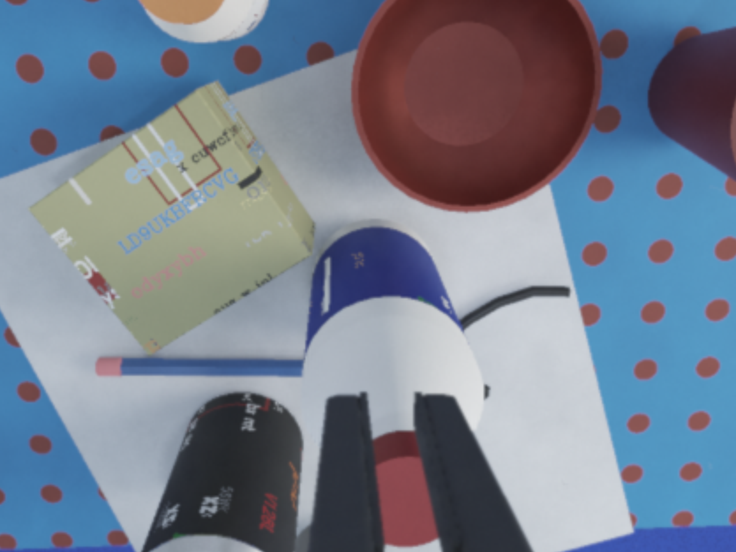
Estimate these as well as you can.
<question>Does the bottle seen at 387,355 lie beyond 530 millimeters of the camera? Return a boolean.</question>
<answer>false</answer>
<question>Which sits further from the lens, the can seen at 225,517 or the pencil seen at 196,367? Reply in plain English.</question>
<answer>The pencil sits farther back.</answer>
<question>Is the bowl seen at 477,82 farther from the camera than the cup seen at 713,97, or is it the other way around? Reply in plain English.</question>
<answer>The bowl, by depth.</answer>
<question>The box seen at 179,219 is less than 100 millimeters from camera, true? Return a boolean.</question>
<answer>false</answer>
